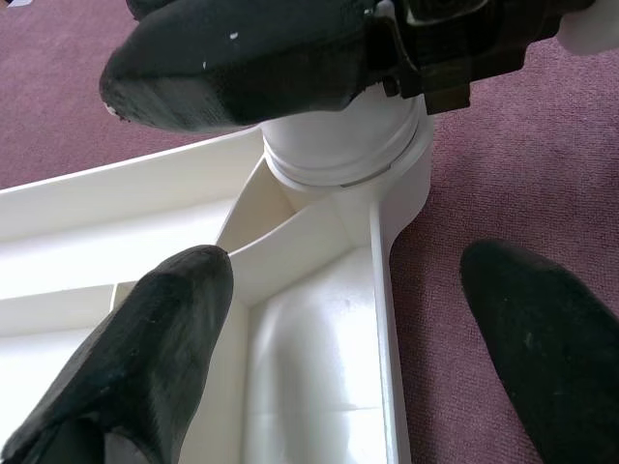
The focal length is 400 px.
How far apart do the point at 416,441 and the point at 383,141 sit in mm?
91

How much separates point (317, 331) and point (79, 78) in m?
0.315

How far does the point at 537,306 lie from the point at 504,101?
0.139 metres

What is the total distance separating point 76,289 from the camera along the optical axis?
0.485 ft

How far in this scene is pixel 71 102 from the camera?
0.309 meters

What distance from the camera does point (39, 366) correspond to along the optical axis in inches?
7.01

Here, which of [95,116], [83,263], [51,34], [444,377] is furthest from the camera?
[51,34]

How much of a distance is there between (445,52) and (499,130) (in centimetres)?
12.1

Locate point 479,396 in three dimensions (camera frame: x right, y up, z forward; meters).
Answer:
(0.050, -0.052, 0.120)

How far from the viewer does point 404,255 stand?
6.04 inches

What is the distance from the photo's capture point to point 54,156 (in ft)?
0.910

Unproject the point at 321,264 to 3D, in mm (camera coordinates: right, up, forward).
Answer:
(2, -14, 155)

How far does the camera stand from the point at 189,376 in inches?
2.76

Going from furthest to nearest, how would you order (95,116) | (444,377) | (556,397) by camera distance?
(95,116) → (444,377) → (556,397)

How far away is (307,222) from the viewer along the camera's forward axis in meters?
0.134

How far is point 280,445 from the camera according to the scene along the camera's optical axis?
0.432ft

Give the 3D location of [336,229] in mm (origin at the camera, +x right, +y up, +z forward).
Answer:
(7, 0, 143)

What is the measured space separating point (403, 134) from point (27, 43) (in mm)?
465

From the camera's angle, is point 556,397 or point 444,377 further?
point 444,377

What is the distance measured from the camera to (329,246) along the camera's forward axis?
0.489 feet

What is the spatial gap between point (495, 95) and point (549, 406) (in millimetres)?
154

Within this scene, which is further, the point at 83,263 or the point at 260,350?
the point at 83,263

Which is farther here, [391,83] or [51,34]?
[51,34]
